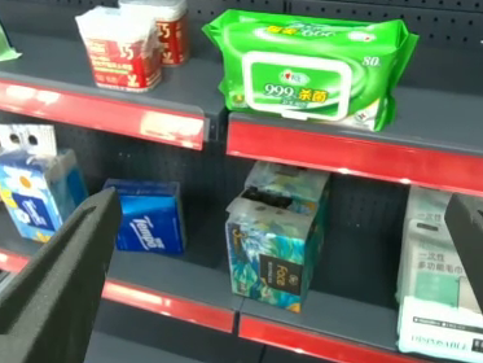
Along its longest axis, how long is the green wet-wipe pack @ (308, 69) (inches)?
7.2 in
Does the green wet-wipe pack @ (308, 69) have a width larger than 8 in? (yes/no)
No
